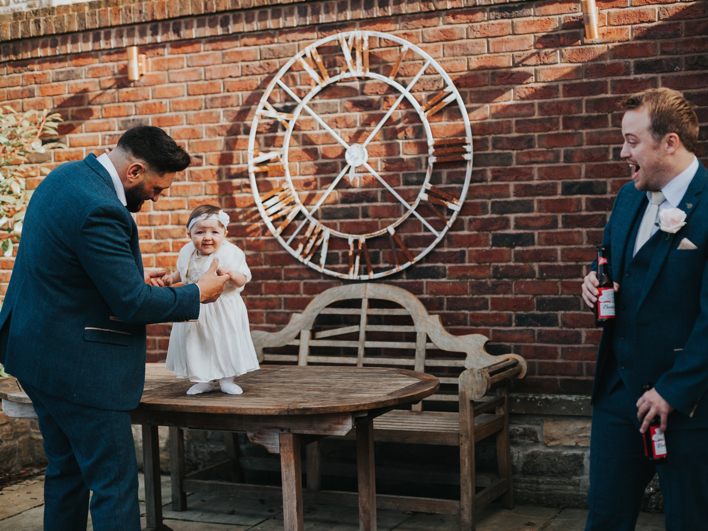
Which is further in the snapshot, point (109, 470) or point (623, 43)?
point (623, 43)

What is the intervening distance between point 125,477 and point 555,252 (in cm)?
259

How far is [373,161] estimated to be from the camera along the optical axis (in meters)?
4.39

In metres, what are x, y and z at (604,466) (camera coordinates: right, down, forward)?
(0.84, 0.67, 2.34)

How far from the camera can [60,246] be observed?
2.50 m

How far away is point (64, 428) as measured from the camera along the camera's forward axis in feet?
8.51

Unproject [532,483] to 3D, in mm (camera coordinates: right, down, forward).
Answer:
(1029, 1258, 4046)

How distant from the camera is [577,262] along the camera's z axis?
3993 mm

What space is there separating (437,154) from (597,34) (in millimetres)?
1107

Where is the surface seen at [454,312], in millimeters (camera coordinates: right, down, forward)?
(609, 282, 4264)

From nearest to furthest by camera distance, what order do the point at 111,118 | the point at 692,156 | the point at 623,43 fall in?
the point at 692,156
the point at 623,43
the point at 111,118

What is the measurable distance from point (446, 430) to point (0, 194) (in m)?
3.38

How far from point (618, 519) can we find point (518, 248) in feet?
6.64

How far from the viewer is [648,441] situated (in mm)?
2160

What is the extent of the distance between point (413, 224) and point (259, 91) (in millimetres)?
1365

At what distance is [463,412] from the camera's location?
3.51 meters

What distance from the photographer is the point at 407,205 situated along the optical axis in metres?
4.31

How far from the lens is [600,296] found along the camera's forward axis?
2.33 metres

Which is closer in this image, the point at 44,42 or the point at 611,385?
the point at 611,385

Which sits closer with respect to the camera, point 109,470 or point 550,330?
point 109,470

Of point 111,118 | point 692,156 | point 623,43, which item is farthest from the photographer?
point 111,118

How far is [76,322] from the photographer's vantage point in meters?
2.54

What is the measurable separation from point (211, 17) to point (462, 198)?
2.09m
